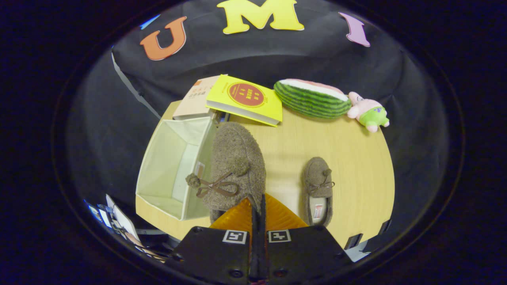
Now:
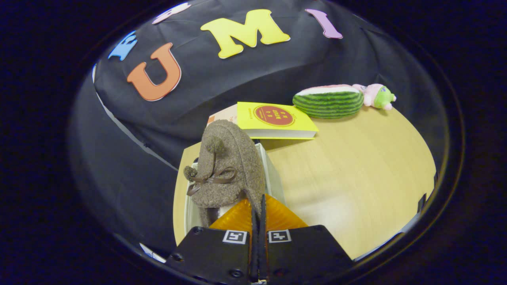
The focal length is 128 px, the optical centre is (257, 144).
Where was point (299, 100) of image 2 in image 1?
[278, 87]
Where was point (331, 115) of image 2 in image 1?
[302, 111]
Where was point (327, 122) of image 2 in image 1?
[297, 116]
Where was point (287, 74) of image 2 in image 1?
[285, 59]
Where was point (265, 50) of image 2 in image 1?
[271, 34]
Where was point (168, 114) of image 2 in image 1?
[165, 72]
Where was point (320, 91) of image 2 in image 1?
[299, 85]
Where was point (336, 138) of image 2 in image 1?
[295, 133]
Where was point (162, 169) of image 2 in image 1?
[148, 116]
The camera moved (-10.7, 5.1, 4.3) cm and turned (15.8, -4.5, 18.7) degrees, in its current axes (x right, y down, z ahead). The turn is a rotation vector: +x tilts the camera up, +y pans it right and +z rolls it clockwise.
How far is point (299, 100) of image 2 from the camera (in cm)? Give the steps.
In image 1: (278, 87)
Lens distortion: too large to triangulate
Depth ≈ 43.2 cm
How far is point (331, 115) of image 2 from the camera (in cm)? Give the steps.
In image 1: (302, 111)
Lens distortion: too large to triangulate
Depth ≈ 39.8 cm
